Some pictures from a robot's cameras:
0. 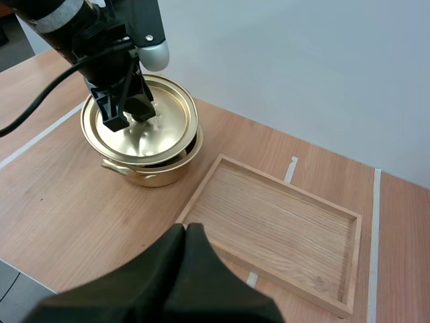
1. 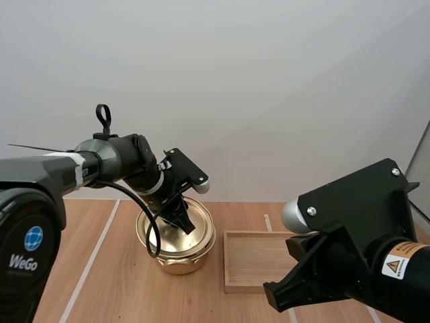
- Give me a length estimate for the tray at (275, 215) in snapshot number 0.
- It comes to about 25.7 centimeters.
